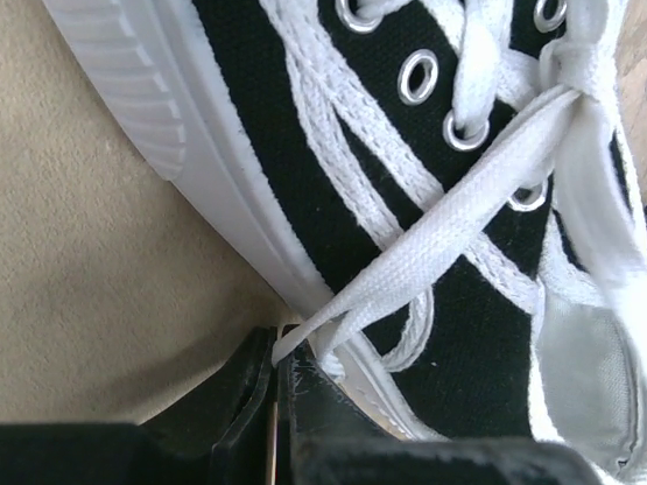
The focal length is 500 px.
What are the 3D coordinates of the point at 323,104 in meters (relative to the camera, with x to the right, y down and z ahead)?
(0.000, -0.021, 0.076)

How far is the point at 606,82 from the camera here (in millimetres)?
86

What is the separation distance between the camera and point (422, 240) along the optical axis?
0.09 metres

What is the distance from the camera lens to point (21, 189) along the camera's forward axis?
3.67 inches

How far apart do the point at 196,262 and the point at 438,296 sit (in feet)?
0.20

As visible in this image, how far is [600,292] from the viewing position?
0.342 feet

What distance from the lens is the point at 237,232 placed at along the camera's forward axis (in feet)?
0.32

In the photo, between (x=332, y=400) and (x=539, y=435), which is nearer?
(x=332, y=400)

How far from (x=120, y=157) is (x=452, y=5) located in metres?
0.07

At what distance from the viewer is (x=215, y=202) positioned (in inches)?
3.67

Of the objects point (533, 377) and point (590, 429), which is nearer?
point (533, 377)

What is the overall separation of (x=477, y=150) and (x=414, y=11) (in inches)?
1.04

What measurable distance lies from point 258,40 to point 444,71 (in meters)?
0.03

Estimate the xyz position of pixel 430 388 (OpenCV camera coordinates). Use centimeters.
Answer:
(2.4, 3.3, 11.4)

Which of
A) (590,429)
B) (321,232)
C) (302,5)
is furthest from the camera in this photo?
(590,429)

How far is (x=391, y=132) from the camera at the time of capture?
82 mm

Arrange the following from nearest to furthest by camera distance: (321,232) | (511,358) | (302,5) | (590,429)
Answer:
(302,5) < (321,232) < (511,358) < (590,429)

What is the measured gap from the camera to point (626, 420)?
0.15m

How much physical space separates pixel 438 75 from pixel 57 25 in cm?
6.3

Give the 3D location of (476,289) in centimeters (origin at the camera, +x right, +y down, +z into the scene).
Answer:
(3.0, 0.9, 10.0)

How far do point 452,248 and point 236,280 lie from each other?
0.07 meters

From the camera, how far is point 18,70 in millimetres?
86

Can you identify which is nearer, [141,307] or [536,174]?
[536,174]
